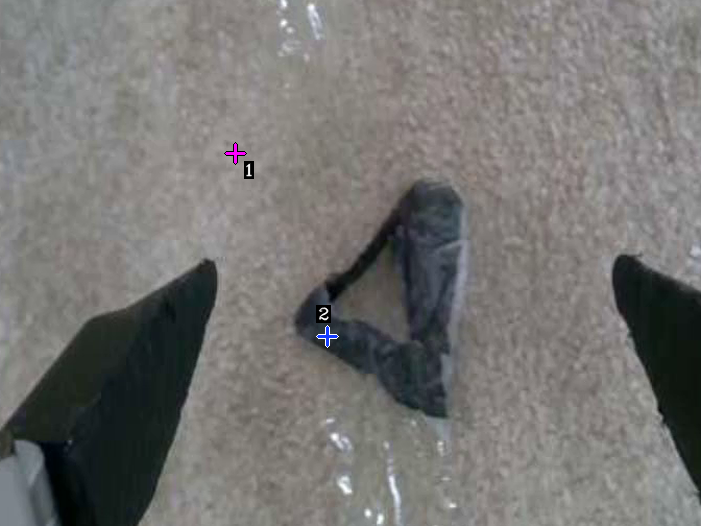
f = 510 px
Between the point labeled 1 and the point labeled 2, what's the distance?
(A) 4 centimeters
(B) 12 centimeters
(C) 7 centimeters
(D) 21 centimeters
C
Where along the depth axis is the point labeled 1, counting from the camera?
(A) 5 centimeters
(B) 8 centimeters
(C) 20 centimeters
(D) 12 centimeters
C
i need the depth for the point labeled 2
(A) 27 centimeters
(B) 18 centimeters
B
